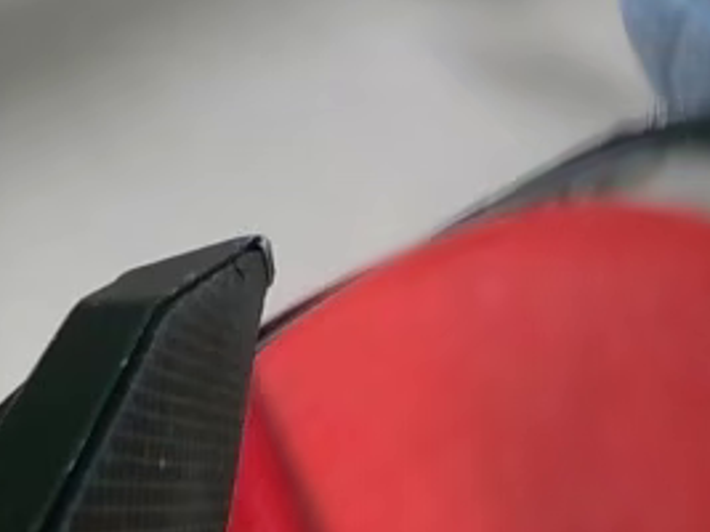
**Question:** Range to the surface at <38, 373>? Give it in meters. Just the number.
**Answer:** 0.077

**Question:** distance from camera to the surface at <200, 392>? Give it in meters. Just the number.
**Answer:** 0.089

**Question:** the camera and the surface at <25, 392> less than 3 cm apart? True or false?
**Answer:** false

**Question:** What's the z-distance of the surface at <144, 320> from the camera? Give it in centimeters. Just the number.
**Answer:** 8.0

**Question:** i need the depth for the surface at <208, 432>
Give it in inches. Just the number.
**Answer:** 3.5

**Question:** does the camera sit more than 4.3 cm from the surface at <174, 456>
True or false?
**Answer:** true

